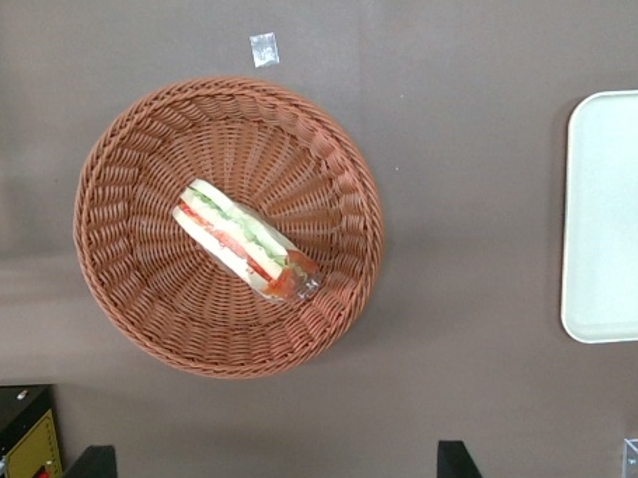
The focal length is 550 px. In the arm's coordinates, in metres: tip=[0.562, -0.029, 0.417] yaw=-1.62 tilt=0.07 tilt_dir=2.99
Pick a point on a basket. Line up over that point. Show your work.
Basket: at (243, 135)
Going straight down, the gripper lands at: (302, 211)
Offset right in the picture ≈ -0.057 m
Offset up in the picture ≈ 0.077 m
Picture right, in the arm's axes = (cos(yaw), sin(yaw)) = (cos(-1.62), sin(-1.62)) = (-0.049, -0.999)
Picture up, in the arm's axes = (-sin(yaw), cos(yaw)) = (0.999, -0.049)
Move = offset right × picture right + offset up × picture up = -0.057 × (-0.049, -0.999) + 0.077 × (0.999, -0.049) = (0.080, 0.053) m
Goal = tip + move = (0.562, -0.029) + (0.080, 0.053) = (0.642, 0.024) m
Length of the move = √(0.080² + 0.053²) = 0.096 m
Lined up before the move (within 0.02 m)? 0.096 ≥ 0.02, so no
